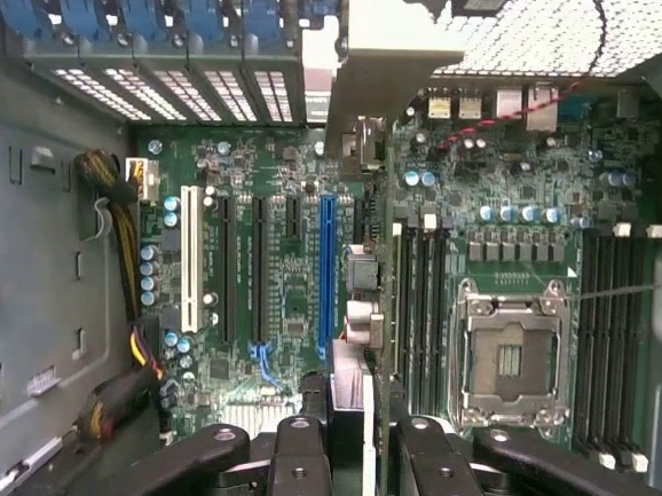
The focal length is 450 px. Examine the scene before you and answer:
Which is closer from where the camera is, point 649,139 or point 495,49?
point 495,49

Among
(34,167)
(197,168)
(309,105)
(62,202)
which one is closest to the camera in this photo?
(34,167)

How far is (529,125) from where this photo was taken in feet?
0.821

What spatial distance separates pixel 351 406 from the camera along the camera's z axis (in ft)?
0.383

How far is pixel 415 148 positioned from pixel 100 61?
0.175 metres

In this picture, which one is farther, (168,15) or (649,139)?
(649,139)

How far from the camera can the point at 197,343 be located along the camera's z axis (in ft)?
0.903

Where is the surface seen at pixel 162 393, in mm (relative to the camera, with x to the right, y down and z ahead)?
(-102, 88, 268)

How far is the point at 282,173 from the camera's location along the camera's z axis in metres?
0.276

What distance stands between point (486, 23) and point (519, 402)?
219mm

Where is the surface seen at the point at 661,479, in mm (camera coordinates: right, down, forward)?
(204, 143, 275)

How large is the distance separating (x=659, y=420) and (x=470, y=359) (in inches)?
4.92

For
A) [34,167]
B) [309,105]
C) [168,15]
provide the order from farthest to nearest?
[309,105]
[34,167]
[168,15]

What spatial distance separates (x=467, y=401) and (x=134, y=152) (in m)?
0.256

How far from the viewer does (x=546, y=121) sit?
250 mm

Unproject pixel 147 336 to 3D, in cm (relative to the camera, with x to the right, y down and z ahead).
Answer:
(-10.6, 5.1, 25.6)

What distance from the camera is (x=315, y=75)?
0.188m

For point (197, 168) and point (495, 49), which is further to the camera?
point (197, 168)

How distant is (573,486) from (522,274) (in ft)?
0.696

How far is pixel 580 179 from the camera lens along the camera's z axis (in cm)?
28.1

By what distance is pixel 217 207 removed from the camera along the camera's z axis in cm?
27.2

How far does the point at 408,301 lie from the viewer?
27.7 centimetres

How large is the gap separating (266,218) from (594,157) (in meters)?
0.206
